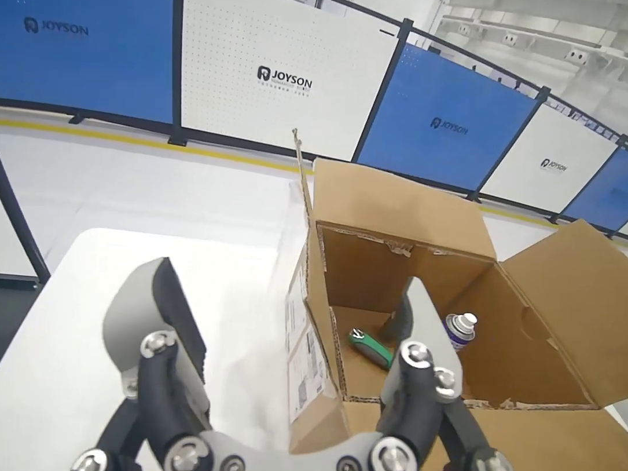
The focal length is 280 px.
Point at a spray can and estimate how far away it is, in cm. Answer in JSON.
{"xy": [461, 326], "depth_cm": 36.9}
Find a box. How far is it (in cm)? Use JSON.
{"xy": [564, 343], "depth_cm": 31.3}
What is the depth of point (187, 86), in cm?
196.7
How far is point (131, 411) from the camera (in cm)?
7.9
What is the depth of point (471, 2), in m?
4.184
